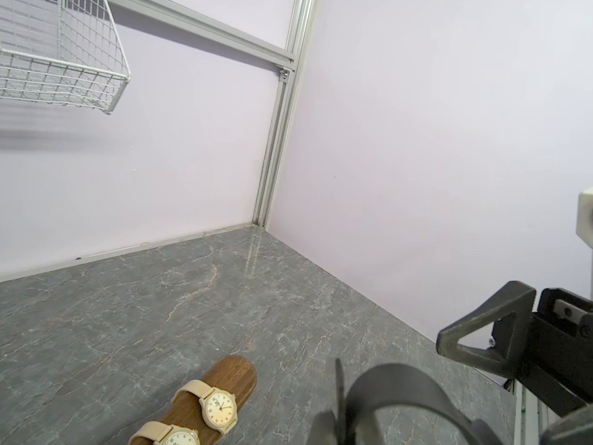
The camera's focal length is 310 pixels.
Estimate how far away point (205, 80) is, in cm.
61.6
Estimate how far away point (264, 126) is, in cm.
79.5
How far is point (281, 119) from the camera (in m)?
0.80
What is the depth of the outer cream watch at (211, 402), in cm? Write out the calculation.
Real span ≈ 5.8 cm
Edges: (188, 381), (235, 423)
Apparent span = sqrt((235 - 188)^2 + (423 - 381)^2) = 63 px
Distance = focal length * real span / apparent span = 310 * 5.8 / 63 = 28.5 cm
